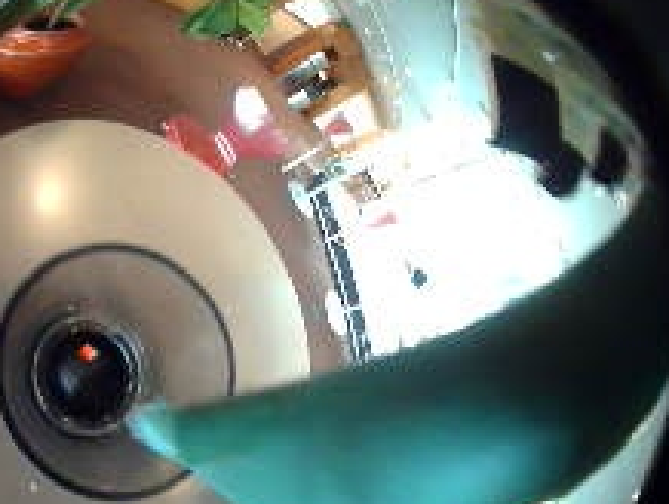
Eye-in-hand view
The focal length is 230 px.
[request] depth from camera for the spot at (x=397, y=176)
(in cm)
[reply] Approximately 521.8cm.
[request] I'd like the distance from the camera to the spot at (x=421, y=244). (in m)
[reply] Approximately 5.141m.
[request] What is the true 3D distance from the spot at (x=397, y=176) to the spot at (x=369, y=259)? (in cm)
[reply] Approximately 241.3cm.
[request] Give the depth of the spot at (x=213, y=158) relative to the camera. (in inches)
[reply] Approximately 46.0in.
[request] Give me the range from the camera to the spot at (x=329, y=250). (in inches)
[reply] Approximately 141.9in.
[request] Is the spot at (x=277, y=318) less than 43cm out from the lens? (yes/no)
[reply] No.
